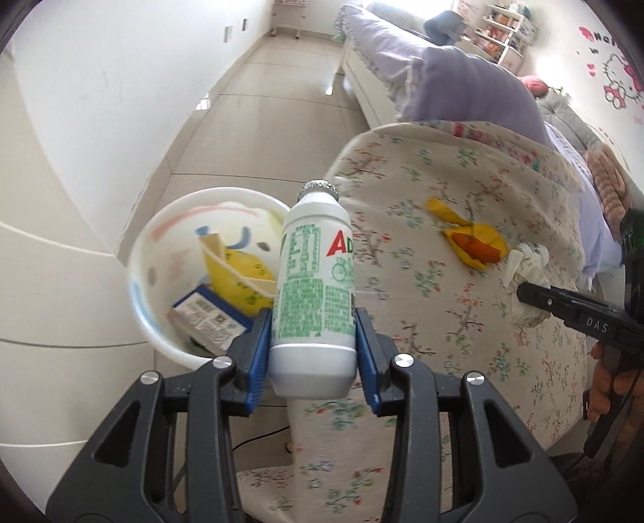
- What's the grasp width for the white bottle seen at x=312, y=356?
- about 3.4 cm
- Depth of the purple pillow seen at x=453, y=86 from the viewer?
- about 23.4 cm
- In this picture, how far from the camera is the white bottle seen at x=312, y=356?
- about 8.8 cm
